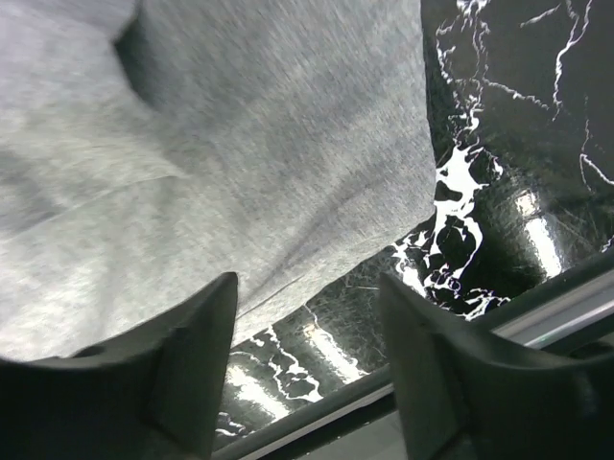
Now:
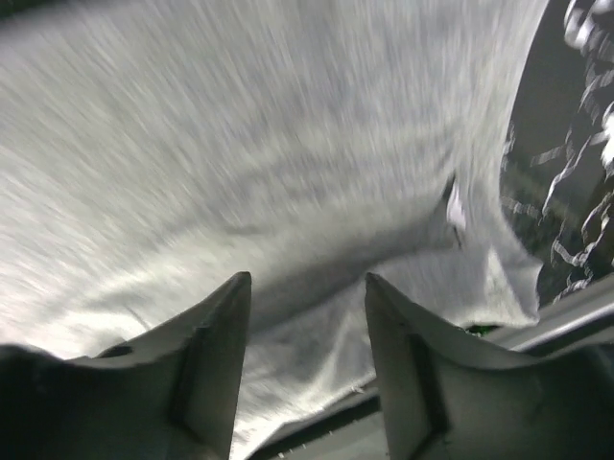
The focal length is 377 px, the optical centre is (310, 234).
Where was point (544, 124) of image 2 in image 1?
out of view
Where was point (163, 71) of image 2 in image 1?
out of view
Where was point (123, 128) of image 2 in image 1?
out of view
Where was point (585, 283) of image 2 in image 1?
out of view
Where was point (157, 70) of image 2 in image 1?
out of view
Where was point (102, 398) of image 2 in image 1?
on the gripper
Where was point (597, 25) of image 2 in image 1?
out of view
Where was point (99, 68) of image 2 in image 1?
out of view
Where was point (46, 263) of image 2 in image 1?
out of view
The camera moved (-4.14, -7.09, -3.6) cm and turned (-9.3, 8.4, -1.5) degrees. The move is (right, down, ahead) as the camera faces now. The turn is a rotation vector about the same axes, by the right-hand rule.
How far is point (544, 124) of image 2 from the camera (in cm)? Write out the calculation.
Match in image 1: out of view, so can't triangulate
Estimated depth ≈ 16.8 cm
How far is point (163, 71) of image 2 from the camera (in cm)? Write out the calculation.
Match in image 1: out of view, so can't triangulate
Estimated depth ≈ 12.1 cm
